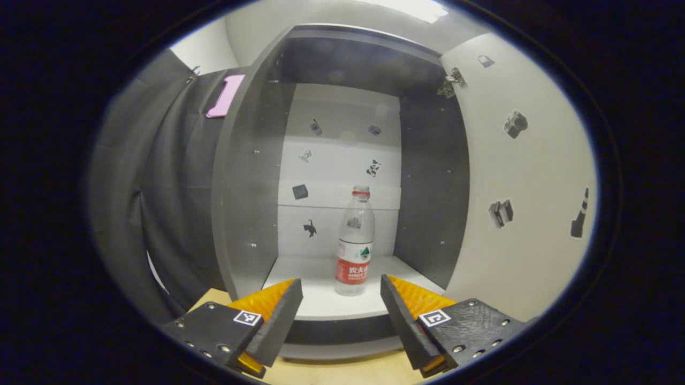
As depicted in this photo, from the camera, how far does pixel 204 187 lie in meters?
0.537

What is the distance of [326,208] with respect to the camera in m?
0.436

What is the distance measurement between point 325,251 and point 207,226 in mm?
516

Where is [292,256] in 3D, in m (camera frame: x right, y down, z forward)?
(-0.132, 0.188, 0.417)

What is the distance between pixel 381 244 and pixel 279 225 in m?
0.288

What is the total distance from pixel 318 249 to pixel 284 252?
0.093 meters

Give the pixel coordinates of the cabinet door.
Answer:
(524, 187)

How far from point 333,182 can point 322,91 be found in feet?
1.039

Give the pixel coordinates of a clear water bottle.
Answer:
(354, 243)

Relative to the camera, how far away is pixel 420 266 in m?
0.339

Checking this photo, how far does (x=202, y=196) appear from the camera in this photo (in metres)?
0.531

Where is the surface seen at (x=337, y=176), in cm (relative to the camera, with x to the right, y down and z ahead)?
(-1.0, -5.4, 44.3)

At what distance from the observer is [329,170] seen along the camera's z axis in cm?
43.7

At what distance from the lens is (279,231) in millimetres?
406

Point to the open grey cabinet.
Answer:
(241, 187)

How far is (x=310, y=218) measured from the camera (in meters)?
0.428

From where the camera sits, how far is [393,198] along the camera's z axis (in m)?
0.478
